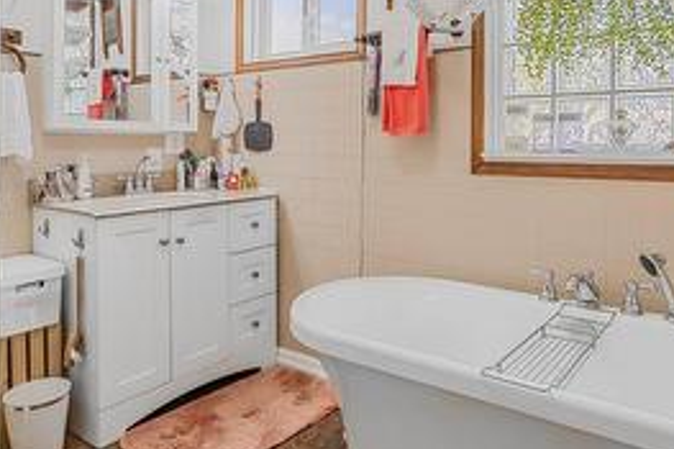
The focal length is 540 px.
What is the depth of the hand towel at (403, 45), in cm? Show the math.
Endpoints: (401, 5), (400, 85)
Real span ≈ 37.1 cm
Apparent span = √((401 - 400)² + (85 - 5)²) = 80 px
Distance = focal length · real span / apparent span = 540 · 37.1 / 80 = 250.4 cm
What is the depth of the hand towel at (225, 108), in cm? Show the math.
Endpoints: (229, 76), (225, 141)
Real span ≈ 38.7 cm
Apparent span = √((229 - 225)² + (141 - 76)²) = 65 px
Distance = focal length · real span / apparent span = 540 · 38.7 / 65 = 321.5 cm
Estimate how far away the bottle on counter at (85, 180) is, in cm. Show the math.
Endpoints: (83, 156), (85, 199)
Real span ≈ 20.9 cm
Apparent span = √((85 - 83)² + (199 - 156)²) = 43 px
Distance = focal length · real span / apparent span = 540 · 20.9 / 43 = 262.5 cm
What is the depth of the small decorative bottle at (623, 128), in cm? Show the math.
Endpoints: (621, 108), (621, 147)
Real span ≈ 15.4 cm
Apparent span = 147 - 108 = 39 px
Distance = focal length · real span / apparent span = 540 · 15.4 / 39 = 213.2 cm
